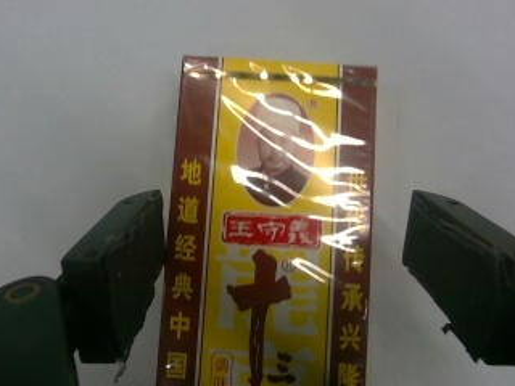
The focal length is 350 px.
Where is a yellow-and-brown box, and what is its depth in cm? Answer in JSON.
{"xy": [269, 234], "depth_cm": 9.1}
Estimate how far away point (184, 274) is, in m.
0.086
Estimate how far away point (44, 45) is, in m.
0.134
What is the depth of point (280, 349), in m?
0.084
